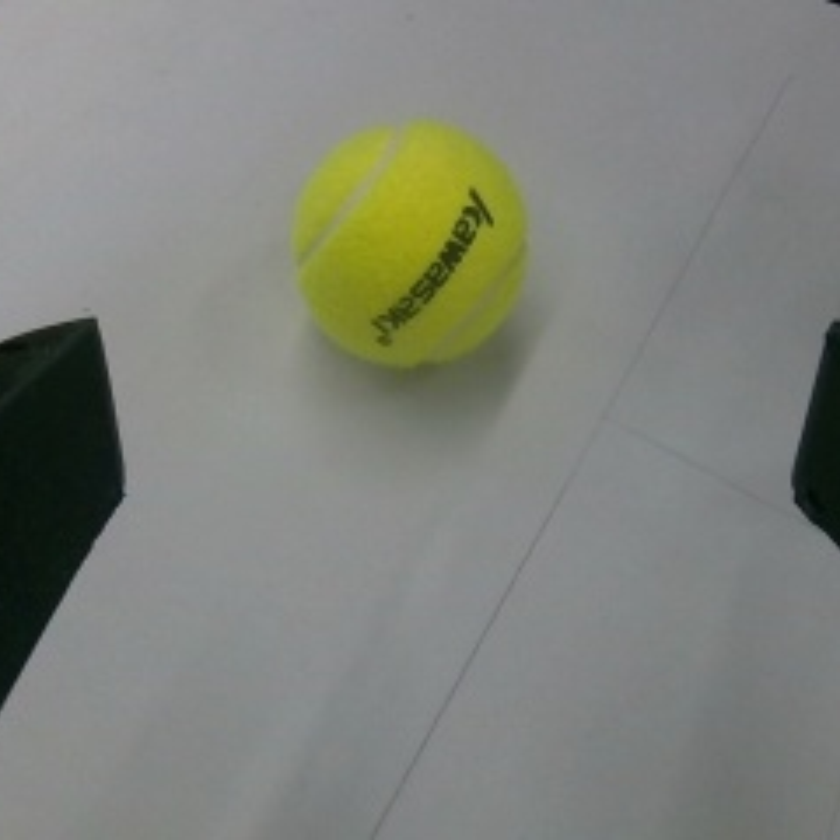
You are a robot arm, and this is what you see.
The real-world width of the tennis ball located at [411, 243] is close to 0.060 m.
